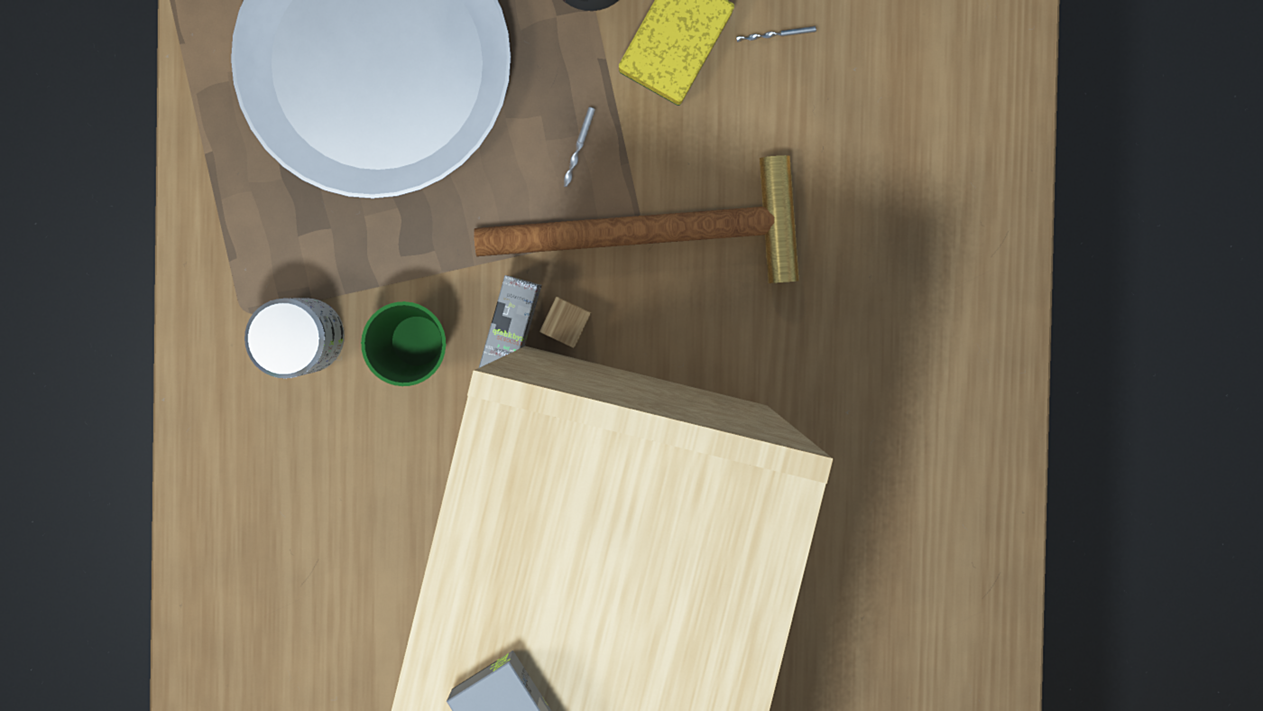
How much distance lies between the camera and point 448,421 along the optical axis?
5.723 ft

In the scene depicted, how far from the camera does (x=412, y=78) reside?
173.1 cm

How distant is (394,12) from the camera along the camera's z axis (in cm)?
172.9

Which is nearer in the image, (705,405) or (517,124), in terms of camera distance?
(705,405)

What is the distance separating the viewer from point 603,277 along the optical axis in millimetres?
1741

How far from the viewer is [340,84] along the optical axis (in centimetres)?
173.1

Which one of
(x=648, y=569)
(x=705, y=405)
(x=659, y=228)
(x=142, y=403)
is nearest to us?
(x=648, y=569)

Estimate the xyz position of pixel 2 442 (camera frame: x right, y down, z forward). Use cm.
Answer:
(-76.8, 10.6, 240.0)

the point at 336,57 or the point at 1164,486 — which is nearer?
the point at 336,57

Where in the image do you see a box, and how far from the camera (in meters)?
(511,318), 1.668 meters

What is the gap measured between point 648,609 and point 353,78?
0.726 m

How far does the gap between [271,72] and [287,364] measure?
0.281 metres

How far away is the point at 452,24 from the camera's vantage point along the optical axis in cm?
172.9

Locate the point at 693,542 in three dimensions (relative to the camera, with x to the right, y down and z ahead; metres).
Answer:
(0.037, 0.112, 1.177)

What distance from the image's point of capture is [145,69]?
2386mm

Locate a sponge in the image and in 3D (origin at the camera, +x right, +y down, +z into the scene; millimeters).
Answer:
[674, 45], at (37, -267, 1694)

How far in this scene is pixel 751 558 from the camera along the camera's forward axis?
3.862 ft

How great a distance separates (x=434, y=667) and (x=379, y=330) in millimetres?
551

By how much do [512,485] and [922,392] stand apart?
65.8cm
